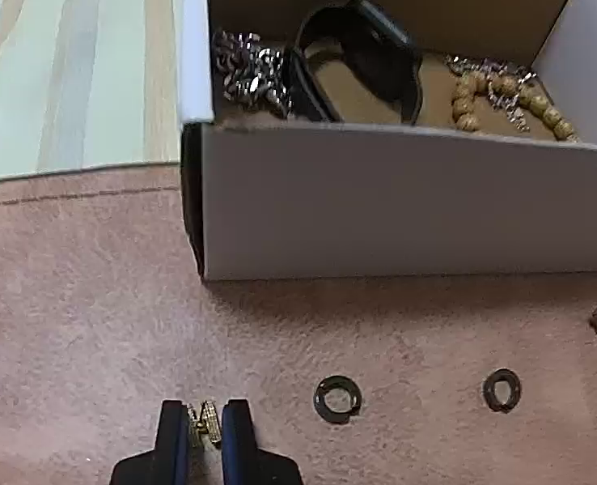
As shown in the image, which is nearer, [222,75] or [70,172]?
[70,172]

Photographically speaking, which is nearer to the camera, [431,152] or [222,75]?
[431,152]

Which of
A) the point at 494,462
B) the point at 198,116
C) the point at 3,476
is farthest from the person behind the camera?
the point at 494,462

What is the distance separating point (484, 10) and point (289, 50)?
102 mm

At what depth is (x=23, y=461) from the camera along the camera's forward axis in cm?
11.4

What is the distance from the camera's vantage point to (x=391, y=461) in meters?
0.133

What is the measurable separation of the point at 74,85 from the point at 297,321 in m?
0.132

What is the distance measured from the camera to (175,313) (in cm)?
14.4

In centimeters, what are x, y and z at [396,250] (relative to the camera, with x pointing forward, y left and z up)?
(14.4, -2.9, -0.2)

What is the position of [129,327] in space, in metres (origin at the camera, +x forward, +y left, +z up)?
(0.139, 0.050, -0.025)

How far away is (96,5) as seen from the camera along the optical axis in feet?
0.695

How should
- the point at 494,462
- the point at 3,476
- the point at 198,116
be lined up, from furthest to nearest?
1. the point at 494,462
2. the point at 3,476
3. the point at 198,116

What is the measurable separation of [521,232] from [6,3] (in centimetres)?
25.9

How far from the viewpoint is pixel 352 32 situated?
19.1cm

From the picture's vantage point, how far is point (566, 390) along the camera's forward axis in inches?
6.03

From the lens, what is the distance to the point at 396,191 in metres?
0.115

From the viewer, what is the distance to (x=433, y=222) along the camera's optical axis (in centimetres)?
13.0

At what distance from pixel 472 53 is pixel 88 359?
0.217 meters

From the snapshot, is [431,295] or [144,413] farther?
[431,295]

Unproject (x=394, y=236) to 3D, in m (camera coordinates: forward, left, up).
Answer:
(0.136, -0.027, 0.002)

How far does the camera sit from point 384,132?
0.095 m

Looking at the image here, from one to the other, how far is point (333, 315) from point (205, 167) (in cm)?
7.1
